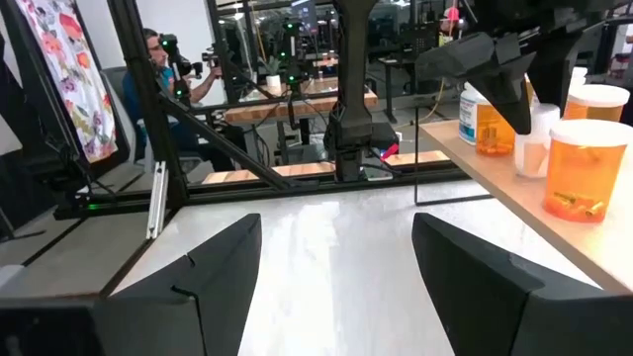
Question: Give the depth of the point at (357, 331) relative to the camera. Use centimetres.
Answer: 34.8 cm

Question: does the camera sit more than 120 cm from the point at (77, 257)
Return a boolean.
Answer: true

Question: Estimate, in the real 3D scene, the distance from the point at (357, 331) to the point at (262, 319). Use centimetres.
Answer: 11.3 cm

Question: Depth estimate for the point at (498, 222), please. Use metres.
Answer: 0.499 m

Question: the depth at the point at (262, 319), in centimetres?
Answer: 38.0 cm

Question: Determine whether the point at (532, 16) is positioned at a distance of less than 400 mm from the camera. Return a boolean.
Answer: true

